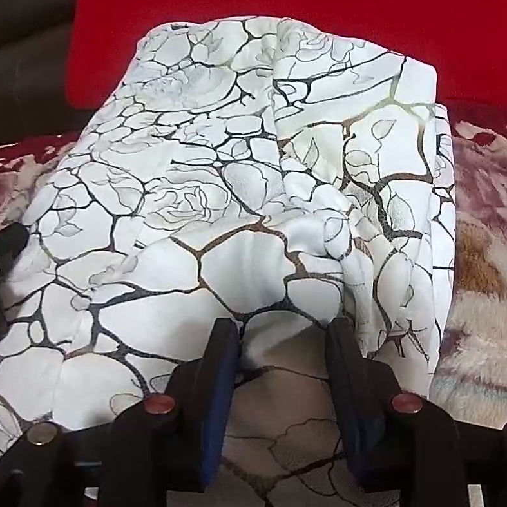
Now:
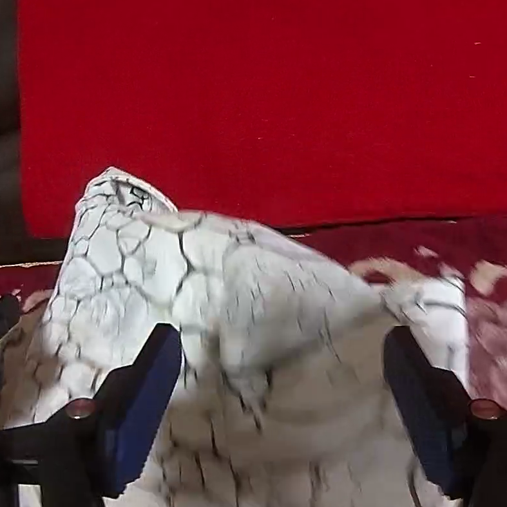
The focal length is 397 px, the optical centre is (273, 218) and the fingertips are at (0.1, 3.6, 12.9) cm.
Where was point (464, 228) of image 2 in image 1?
[450, 103]
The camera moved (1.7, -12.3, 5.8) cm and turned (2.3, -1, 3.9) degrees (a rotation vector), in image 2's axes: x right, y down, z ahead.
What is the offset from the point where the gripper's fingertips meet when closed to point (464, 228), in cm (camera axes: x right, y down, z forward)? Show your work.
Match in image 1: (450, 103)
Lens distortion: too large to triangulate
Depth ≈ 31.3 cm
Right of the camera ≈ 16.5 cm
Down from the camera ≈ 0.9 cm
Offset = (right, down, depth) - fingertips = (16.5, 0.9, 31.3) - (0.1, 3.6, 12.9) = (16.4, -2.7, 18.4) cm
If I closed now, would that point be between the fingertips? no
